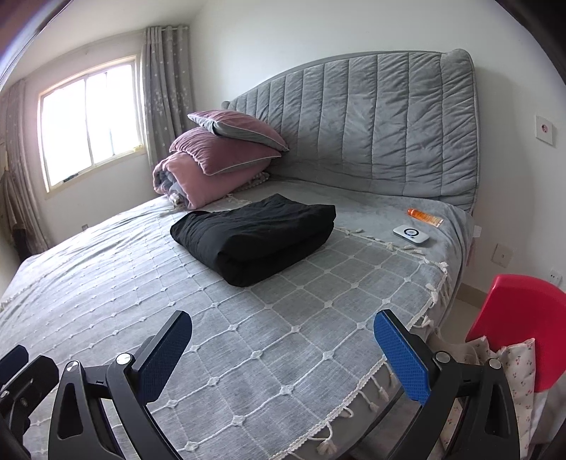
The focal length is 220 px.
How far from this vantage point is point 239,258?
39.2 centimetres

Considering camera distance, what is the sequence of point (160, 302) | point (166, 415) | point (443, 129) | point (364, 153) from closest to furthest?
1. point (166, 415)
2. point (160, 302)
3. point (443, 129)
4. point (364, 153)

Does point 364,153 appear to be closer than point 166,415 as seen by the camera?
No

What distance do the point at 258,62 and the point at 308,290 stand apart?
1.584 m

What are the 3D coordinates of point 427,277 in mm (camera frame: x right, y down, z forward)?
(282, 56, 368)

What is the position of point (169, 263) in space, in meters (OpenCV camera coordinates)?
(-0.318, 0.041, 0.551)

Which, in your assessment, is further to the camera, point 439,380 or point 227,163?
point 227,163

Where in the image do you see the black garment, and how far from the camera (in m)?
(254, 239), 0.411 m

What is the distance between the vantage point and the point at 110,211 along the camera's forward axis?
6.288 ft

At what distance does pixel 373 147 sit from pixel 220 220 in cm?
61.6

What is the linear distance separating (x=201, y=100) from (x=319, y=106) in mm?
1824

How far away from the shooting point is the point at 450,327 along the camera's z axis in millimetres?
663

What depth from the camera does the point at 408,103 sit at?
563mm

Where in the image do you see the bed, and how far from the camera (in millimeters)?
(203,327), 339 millimeters

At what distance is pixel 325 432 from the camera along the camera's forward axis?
0.177 m

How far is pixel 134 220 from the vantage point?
3.261ft

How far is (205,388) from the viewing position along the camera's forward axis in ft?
0.787

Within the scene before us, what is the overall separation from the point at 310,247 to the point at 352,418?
36.0cm

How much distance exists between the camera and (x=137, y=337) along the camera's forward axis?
1.056 ft
